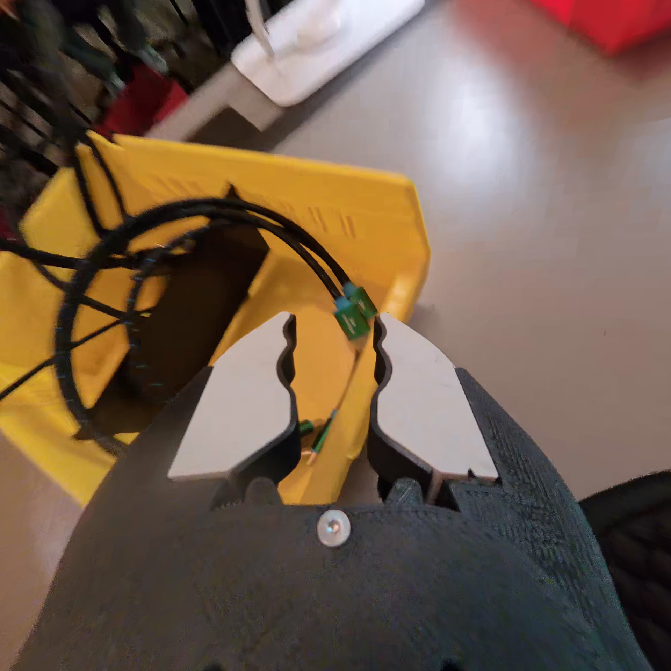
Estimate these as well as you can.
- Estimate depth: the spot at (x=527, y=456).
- around 2.6 inches
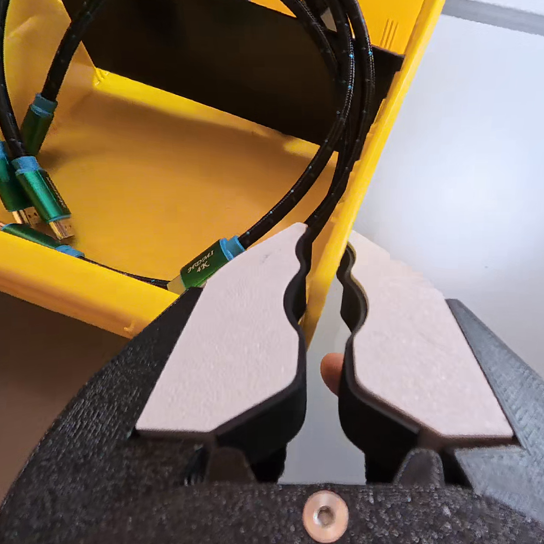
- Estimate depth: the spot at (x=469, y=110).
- around 11.2 inches
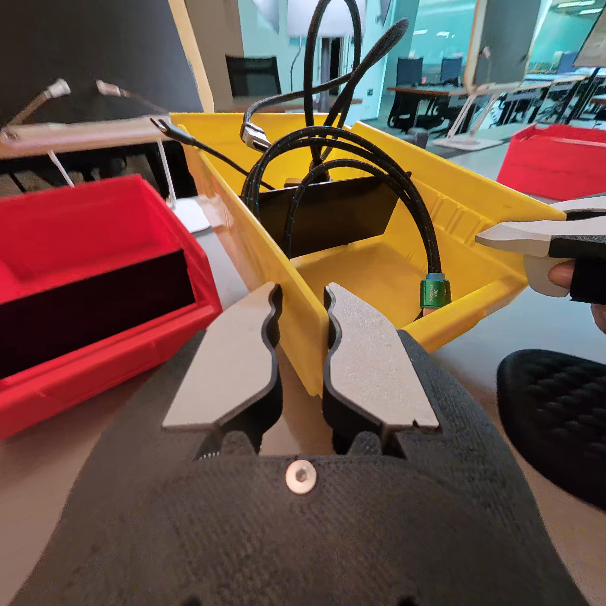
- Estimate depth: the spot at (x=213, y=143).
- around 10.5 inches
